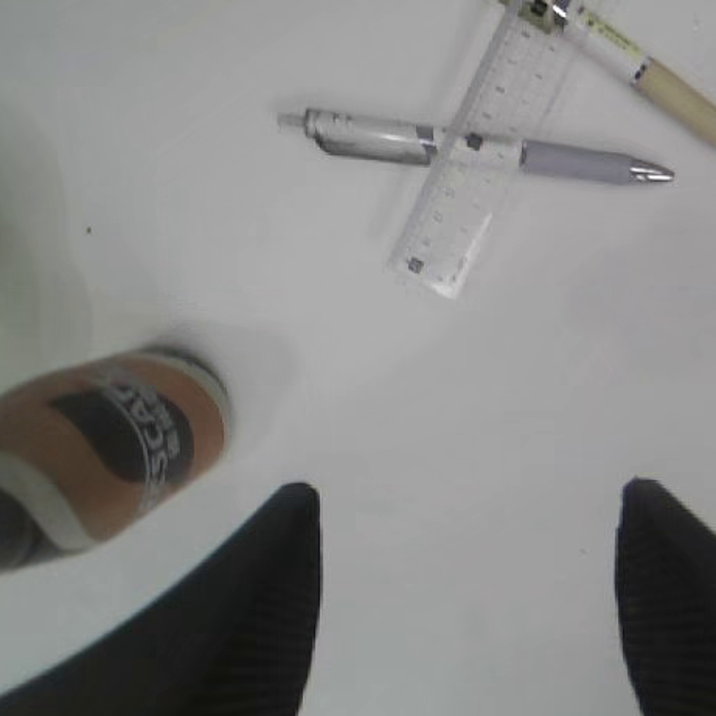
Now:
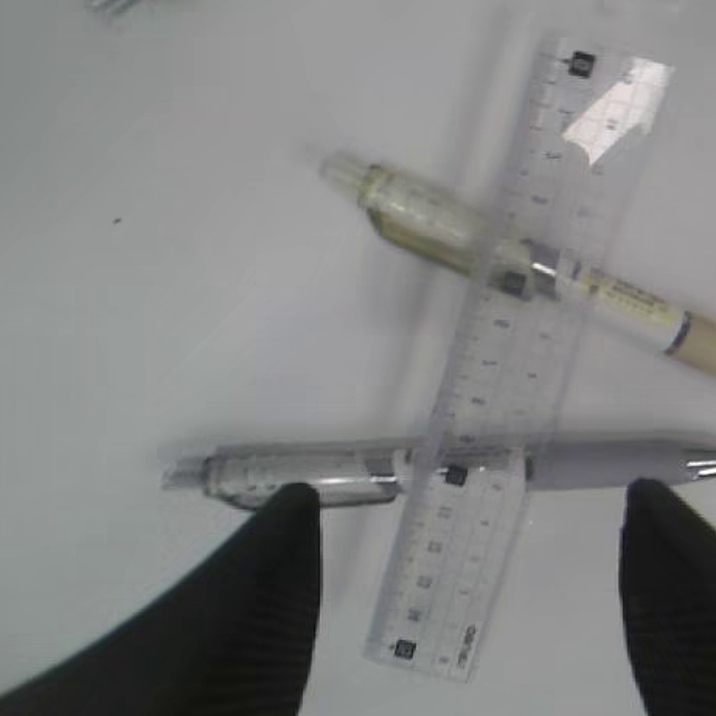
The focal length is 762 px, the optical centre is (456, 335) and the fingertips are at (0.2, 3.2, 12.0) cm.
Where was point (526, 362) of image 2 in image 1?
[536, 68]
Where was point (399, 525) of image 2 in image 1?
[430, 174]
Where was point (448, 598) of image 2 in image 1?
[452, 232]
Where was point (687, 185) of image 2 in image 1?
out of view
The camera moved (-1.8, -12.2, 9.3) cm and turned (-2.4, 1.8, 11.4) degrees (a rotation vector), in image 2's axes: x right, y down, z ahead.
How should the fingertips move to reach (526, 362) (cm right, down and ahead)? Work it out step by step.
Same point in image 1: (536, 68)
Lens distortion: small
With the camera's turn undone = (536, 68) rotated by (2.4, -1.8, -11.4) degrees = (455, 24)
Disparity in y = 24 - 362 = -338 px
Pixels from centre = 24 - 335 = -311 px
Depth = (focal length × move down - pixels from centre × move ahead) / disparity = (762 × (-12.2) - (-311) × 9.3) / (-338) = (-9296.4 - (-2892.3)) / (-338) = -6404.1 / (-338) = 18.9 cm
Right of the camera = (x - centre x) × depth / focal length = (526 - 456) × 18.9 / 762 = 1.7 cm
Down from the camera = (y - centre y) × depth / focal length = (362 - 335) × 18.9 / 762 = 0.7 cm
Offset = (right, down, depth) - fingertips = (1.7, 0.7, 18.9) - (0.2, 3.2, 12.0) = (1.5, -2.5, 6.9) cm
Would closing now pinch that exact spot? no
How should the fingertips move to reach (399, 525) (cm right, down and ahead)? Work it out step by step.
Same point in image 1: (430, 174)
Lens distortion: small
With the camera's turn undone = (430, 174) rotated by (2.4, -1.8, -11.4) degrees = (371, 151)
Disparity in y = 151 - 525 = -374 px
Pixels from centre = 151 - 335 = -184 px
Depth = (focal length × move down - pixels from centre × move ahead) / disparity = (762 × (-12.2) - (-184) × 9.3) / (-374) = (-9296.4 - (-1711.2)) / (-374) = -7585.2 / (-374) = 20.3 cm
Right of the camera = (x - centre x) × depth / focal length = (399 - 456) × 20.3 / 762 = -1.5 cm
Down from the camera = (y - centre y) × depth / focal length = (525 - 335) × 20.3 / 762 = 5.1 cm
Offset = (right, down, depth) - fingertips = (-1.5, 5.1, 20.3) - (0.2, 3.2, 12.0) = (-1.7, 1.9, 8.3) cm
Would closing now pinch that exact spot? no
